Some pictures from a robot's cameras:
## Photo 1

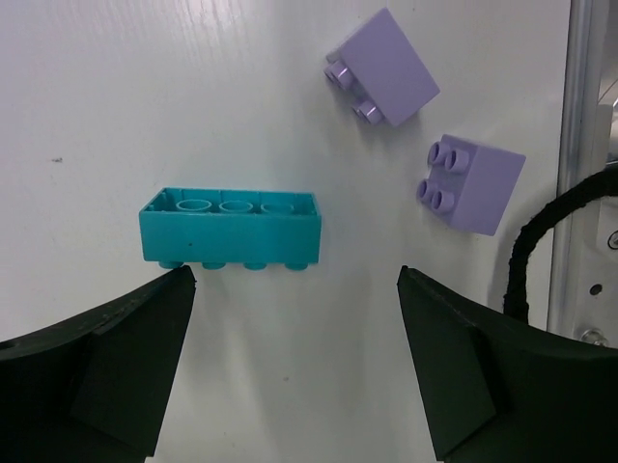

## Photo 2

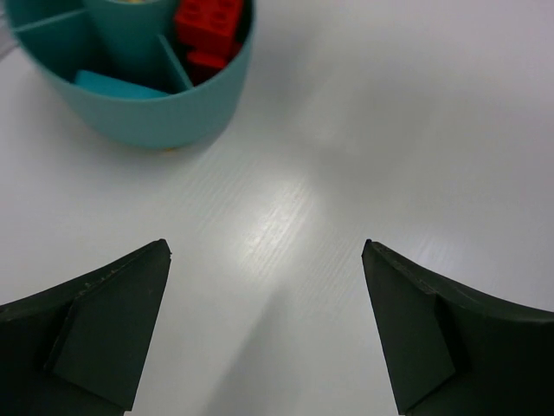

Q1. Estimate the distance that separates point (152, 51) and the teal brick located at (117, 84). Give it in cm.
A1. 3.5 cm.

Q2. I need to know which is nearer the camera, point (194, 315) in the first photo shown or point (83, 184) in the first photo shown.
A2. Point (83, 184) in the first photo shown.

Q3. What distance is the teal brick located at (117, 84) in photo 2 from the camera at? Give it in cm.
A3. 22.6 cm.

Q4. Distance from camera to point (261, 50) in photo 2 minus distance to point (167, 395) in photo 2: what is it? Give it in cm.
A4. 8.3 cm.

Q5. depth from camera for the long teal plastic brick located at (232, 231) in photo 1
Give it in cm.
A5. 13.0 cm.

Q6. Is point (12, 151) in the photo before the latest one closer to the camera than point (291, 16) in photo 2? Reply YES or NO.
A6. YES.

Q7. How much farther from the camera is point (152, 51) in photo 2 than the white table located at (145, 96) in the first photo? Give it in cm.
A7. 7.3 cm.

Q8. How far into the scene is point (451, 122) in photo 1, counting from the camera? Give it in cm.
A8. 15.7 cm.

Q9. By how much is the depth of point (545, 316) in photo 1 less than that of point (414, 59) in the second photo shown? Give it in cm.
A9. 15.4 cm.

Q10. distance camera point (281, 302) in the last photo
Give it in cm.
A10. 27.0 cm.

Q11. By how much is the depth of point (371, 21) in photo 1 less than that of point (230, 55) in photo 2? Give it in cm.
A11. 10.3 cm.

